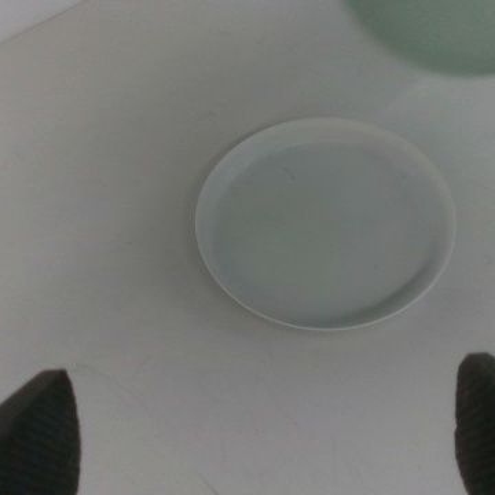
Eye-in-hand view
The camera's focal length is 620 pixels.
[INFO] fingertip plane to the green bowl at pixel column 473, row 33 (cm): 30.5
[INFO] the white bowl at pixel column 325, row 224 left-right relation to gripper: right
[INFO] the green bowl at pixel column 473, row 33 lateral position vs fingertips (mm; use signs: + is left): -132
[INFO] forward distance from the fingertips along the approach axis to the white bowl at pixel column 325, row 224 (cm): 33.9
